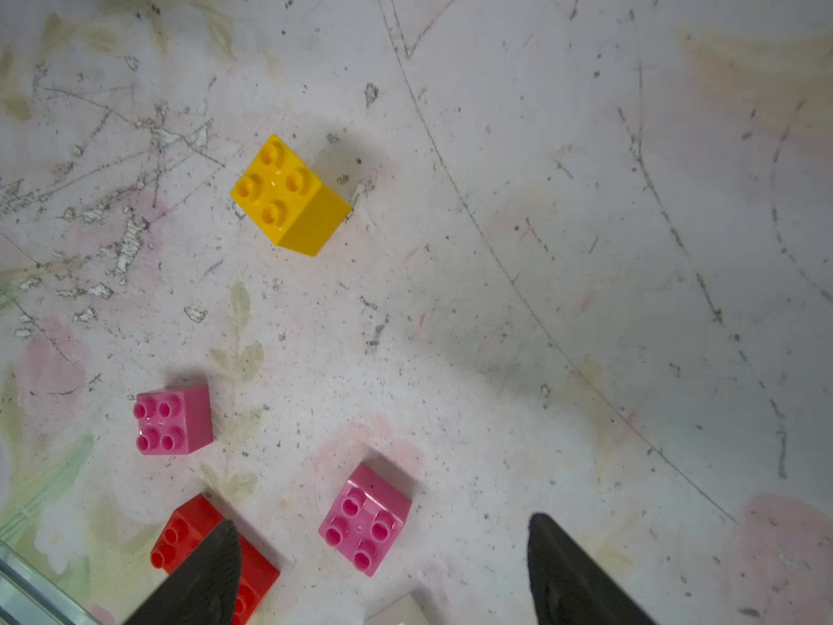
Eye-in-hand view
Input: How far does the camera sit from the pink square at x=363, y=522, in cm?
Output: about 17.3 centimetres
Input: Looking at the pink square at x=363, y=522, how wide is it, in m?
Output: about 0.031 metres
